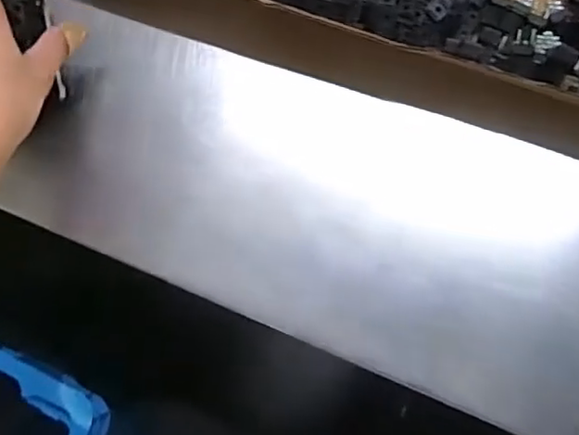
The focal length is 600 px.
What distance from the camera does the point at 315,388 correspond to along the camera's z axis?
2.100 ft

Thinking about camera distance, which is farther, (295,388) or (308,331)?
(295,388)

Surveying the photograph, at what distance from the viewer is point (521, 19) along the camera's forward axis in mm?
400

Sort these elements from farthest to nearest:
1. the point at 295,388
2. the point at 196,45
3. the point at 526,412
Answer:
the point at 295,388
the point at 196,45
the point at 526,412

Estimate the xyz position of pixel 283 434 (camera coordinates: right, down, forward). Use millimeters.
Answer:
(-4, 217, 647)

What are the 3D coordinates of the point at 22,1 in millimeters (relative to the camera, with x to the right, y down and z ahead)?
(-178, -145, 398)

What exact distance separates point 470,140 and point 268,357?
0.354 m

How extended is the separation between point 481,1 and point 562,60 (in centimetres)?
6.9

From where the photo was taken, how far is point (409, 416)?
23.62 inches

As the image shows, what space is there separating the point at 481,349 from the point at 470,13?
22.9 cm

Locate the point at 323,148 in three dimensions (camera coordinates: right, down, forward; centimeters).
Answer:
(2.5, -5.0, 43.0)

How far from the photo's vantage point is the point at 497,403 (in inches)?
15.48

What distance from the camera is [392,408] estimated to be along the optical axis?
608 millimetres

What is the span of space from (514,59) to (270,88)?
173 mm

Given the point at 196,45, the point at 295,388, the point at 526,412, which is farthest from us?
the point at 295,388

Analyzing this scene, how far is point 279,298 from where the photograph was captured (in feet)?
1.396

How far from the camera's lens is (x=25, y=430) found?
32.09 inches

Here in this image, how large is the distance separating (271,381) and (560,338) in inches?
13.47

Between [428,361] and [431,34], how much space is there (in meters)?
0.222

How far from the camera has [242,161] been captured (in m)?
0.436

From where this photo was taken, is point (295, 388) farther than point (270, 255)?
Yes

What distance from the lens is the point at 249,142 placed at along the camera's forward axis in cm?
43.7

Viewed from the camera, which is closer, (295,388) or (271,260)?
(271,260)
